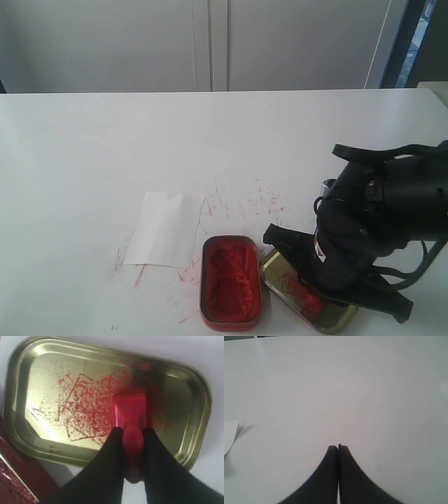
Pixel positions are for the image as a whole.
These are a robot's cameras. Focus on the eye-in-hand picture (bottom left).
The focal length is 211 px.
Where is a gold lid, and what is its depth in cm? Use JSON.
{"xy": [41, 383], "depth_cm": 15.0}
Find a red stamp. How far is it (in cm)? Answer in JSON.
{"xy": [131, 409], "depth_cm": 11.6}
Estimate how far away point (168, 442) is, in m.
0.151
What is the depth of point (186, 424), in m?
0.148
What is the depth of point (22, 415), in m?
0.154
